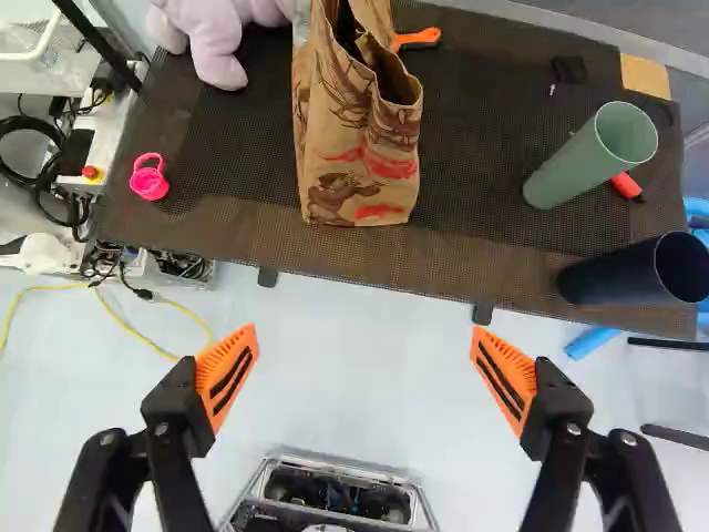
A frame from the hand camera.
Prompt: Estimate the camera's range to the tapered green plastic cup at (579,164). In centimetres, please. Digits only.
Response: 36.6

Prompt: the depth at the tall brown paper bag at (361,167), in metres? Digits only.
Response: 0.270

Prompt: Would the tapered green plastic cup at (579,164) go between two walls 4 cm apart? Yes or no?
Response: no

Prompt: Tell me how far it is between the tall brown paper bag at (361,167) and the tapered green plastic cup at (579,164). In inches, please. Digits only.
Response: 12.6

